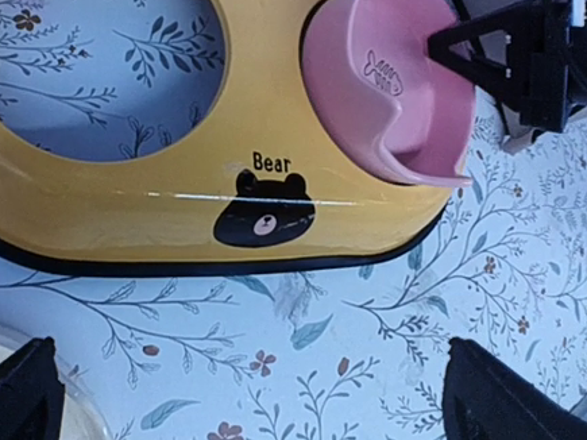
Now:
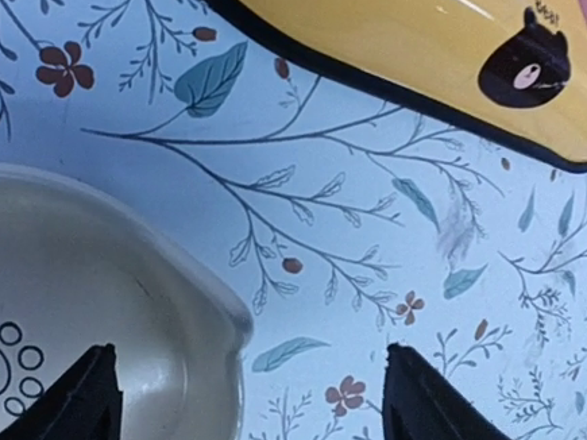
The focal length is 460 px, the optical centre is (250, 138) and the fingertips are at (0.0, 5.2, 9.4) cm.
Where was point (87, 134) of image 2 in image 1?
out of view
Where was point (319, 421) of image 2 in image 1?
out of view
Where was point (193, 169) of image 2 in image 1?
[62, 298]
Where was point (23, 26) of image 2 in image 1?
out of view
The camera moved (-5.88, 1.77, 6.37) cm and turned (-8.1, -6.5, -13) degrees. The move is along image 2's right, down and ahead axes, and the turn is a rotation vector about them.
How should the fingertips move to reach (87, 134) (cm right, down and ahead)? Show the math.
Match in image 1: out of view, so can't triangulate
Depth ≈ 13.9 cm
Right of the camera ≈ -5.2 cm
Down from the camera ≈ -0.1 cm
Offset = (right, down, depth) - fingertips = (-5.2, -0.1, 13.9) - (0.0, 5.2, 9.4) = (-5.2, -5.3, 4.5) cm
Would closing now pinch that exact spot? no
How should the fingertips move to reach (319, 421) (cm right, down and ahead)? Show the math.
Match in image 1: out of view, so can't triangulate
Depth ≈ 16.0 cm
Right of the camera ≈ 2.8 cm
Down from the camera ≈ 11.4 cm
Offset = (right, down, depth) - fingertips = (2.8, 11.4, 16.0) - (0.0, 5.2, 9.4) = (2.8, 6.2, 6.6) cm
Would closing now pinch that exact spot? no
